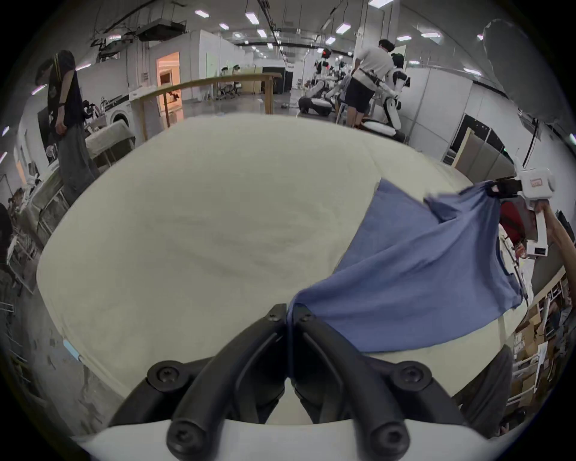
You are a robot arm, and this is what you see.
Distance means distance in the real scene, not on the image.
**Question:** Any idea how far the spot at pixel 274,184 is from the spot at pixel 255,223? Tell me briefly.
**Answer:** Roughly 12 cm in a straight line.

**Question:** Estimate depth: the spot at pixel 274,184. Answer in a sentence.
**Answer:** Its depth is about 34 cm.

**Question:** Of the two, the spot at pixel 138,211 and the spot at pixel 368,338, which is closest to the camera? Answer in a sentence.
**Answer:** The closer one is the spot at pixel 368,338.

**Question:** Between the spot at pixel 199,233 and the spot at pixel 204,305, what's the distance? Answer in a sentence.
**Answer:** That's roughly 11 cm.

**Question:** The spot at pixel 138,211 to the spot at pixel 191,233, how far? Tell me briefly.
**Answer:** 16 cm

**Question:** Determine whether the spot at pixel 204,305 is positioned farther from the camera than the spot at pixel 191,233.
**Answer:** no

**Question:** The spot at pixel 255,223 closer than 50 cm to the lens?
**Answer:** yes

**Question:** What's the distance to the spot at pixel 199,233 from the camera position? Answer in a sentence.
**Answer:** It's 24 cm away.

